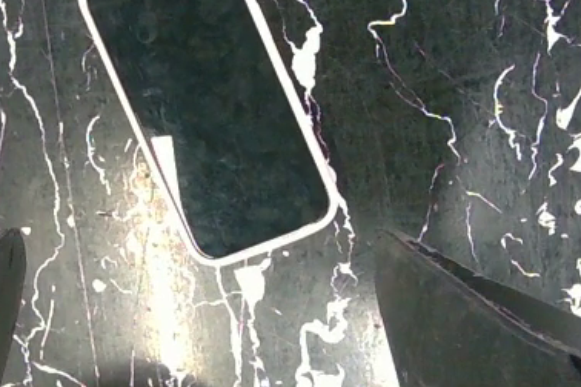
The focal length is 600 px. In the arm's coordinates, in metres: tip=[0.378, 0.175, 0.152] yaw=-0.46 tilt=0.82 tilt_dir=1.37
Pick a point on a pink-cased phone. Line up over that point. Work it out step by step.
Pink-cased phone: pixel (206, 88)
Spot straight below the gripper: (276, 185)
Gap right in the picture ≈ -0.031 m
Gap up in the picture ≈ 0.044 m
Picture right, in the arm's axes = (cos(yaw), sin(yaw)) = (cos(-0.46), sin(-0.46)) = (0.896, -0.444)
Picture up, in the arm's axes = (-sin(yaw), cos(yaw)) = (0.444, 0.896)
Move = gap right × picture right + gap up × picture up = -0.031 × (0.896, -0.444) + 0.044 × (0.444, 0.896) = (-0.008, 0.053) m
Goal = tip + move = (0.378, 0.175) + (-0.008, 0.053) = (0.370, 0.228) m
Length of the move = √((-0.008)² + 0.053²) = 0.054 m
Lined up before moving (within 0.02 m)? 0.054 ≥ 0.02, so no
